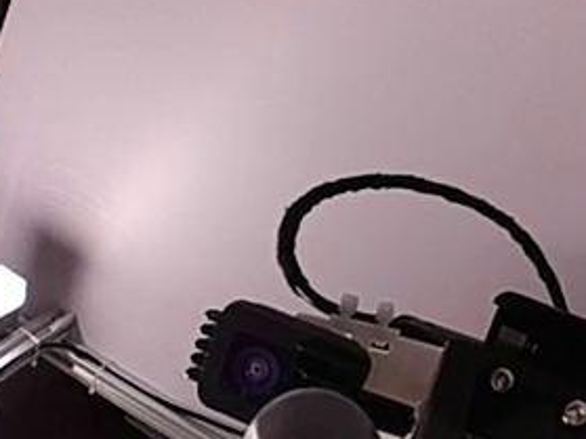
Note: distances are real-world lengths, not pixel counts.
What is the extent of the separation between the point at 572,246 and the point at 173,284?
0.425 meters

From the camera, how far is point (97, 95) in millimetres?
765

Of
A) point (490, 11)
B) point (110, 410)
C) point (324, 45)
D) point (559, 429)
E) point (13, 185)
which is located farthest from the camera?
point (110, 410)

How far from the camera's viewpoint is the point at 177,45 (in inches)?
28.47

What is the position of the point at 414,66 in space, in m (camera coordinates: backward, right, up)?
(-0.655, 0.111, 0.144)

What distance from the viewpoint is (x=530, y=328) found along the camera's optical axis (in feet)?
0.642

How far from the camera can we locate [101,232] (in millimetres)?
803

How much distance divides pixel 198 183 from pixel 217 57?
0.132 m

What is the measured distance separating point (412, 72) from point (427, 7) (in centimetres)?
6.3

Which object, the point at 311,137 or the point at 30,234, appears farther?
the point at 30,234

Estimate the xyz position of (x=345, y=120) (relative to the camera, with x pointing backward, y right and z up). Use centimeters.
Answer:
(-68.8, 5.0, 9.5)

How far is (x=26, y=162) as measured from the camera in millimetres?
814

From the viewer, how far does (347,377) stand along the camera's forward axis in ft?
0.691

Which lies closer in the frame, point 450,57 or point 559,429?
point 559,429

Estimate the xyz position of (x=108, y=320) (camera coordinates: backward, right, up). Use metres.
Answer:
(-0.827, -0.221, -0.115)

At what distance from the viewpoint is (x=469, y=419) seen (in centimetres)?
16.1

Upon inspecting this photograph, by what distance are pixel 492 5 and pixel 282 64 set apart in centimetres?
20.9

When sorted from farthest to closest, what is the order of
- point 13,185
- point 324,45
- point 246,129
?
1. point 13,185
2. point 246,129
3. point 324,45

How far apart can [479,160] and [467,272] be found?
11.2 centimetres

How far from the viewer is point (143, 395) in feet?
2.712

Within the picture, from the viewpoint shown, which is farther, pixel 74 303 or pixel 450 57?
pixel 74 303

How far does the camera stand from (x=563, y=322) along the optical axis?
190mm

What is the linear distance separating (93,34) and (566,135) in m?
0.502
